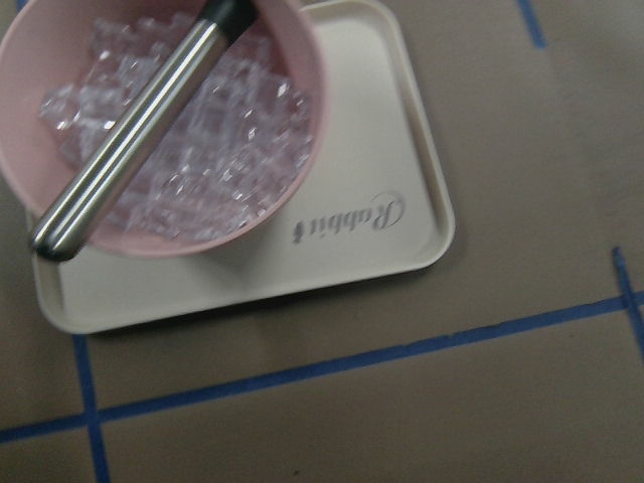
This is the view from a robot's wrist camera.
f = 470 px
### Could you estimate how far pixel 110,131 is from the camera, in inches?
10.2 inches.

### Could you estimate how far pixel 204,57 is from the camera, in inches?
10.8 inches.

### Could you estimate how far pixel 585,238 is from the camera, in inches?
13.7 inches.

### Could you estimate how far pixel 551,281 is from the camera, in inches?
13.6 inches.

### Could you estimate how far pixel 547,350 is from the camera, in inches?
13.3 inches.

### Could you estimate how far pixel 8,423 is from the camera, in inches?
13.5 inches.

